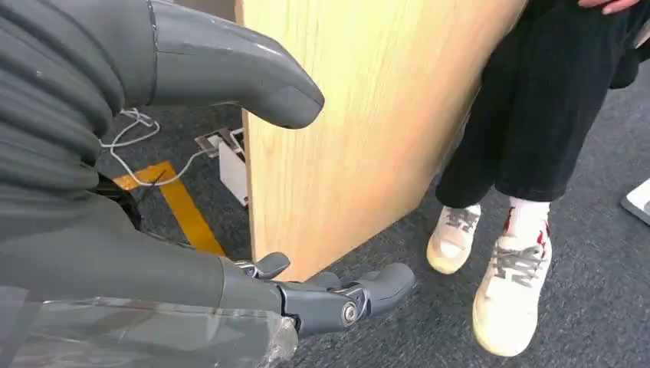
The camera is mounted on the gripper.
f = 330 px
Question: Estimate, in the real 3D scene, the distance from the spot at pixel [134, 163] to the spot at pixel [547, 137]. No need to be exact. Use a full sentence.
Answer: The straight-line distance between the spot at pixel [134, 163] and the spot at pixel [547, 137] is 101 cm.

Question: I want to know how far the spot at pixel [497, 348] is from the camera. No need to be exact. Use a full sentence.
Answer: In camera coordinates, the spot at pixel [497, 348] has a depth of 61 cm.

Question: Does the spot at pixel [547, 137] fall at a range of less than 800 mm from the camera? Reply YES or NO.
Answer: YES

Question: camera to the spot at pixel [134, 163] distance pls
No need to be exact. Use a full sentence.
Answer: The camera is separated from the spot at pixel [134, 163] by 95 cm.

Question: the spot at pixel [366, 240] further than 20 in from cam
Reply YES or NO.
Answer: YES

